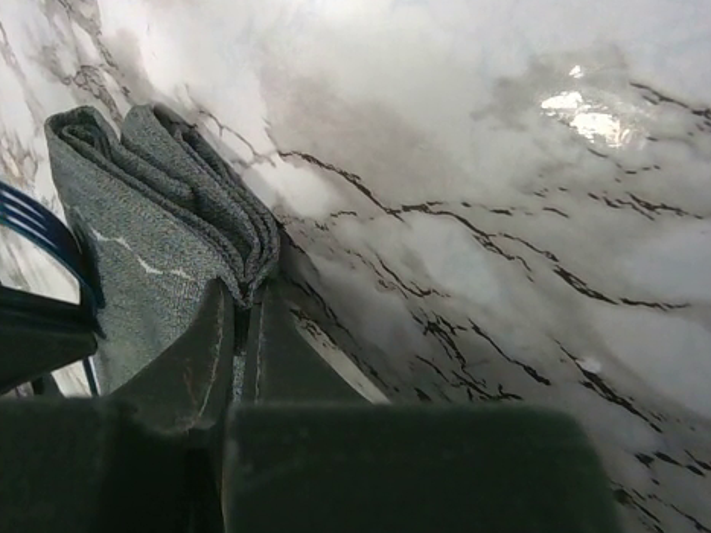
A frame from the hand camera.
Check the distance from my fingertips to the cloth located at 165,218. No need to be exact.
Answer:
3 cm
